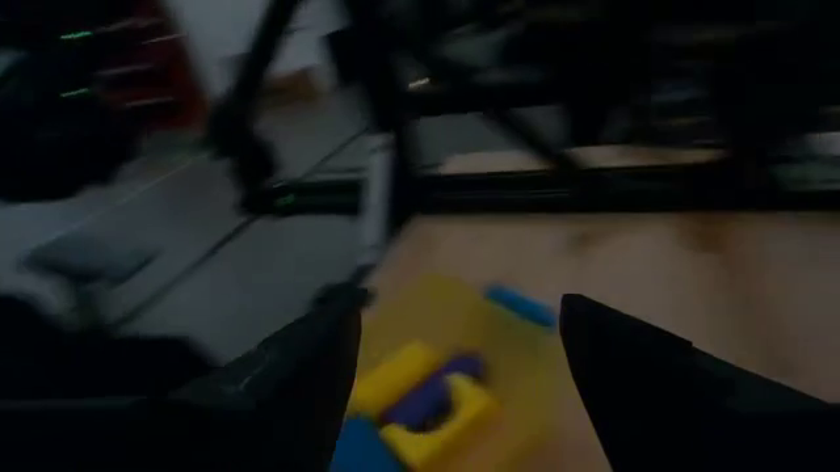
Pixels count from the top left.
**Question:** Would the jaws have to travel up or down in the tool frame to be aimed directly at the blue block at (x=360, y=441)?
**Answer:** Down

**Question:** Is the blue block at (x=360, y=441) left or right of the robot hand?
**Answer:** Left

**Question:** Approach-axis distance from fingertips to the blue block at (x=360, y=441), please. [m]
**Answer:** 0.095 m

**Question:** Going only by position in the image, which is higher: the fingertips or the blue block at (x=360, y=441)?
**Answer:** The fingertips

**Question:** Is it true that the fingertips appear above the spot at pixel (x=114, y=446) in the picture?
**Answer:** Yes

